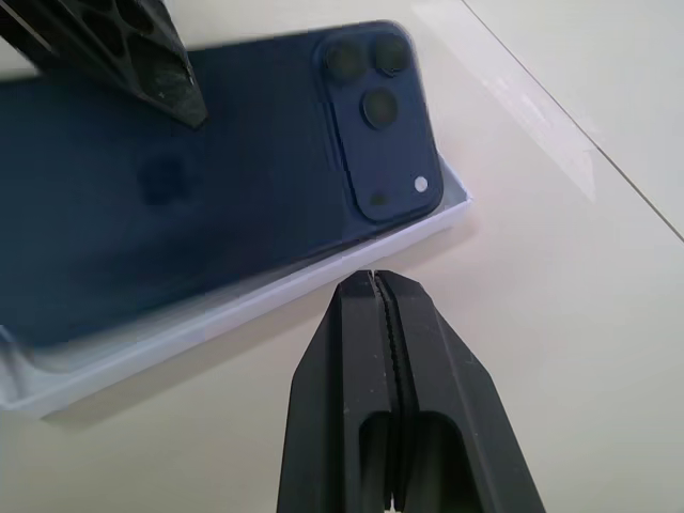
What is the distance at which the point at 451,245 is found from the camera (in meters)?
0.18

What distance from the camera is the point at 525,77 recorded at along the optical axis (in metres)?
0.26

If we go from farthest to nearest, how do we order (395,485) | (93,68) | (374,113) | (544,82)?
1. (544,82)
2. (374,113)
3. (93,68)
4. (395,485)

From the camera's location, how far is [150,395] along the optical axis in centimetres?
13.9

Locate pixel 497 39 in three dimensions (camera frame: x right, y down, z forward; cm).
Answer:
(10.5, -14.2, 27.2)

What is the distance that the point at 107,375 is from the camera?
13.1cm

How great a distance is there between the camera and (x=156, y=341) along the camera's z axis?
13.4 centimetres

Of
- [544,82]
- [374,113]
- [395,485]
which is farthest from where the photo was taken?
[544,82]

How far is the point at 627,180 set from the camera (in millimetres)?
233

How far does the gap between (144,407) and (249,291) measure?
0.05m

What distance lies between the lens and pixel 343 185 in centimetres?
14.7

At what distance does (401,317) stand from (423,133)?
0.351 ft

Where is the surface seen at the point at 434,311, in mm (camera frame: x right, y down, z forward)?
(17, 10, 75)

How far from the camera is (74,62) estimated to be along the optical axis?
0.10 metres

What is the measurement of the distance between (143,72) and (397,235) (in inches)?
3.92

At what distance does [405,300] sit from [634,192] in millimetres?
218

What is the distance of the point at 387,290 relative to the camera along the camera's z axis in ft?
0.27

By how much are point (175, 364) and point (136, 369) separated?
12 mm

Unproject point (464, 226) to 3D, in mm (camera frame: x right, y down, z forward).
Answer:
(57, -13, 187)

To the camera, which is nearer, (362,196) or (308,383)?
(308,383)

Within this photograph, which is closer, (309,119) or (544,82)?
(309,119)

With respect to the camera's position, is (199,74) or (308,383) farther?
(199,74)
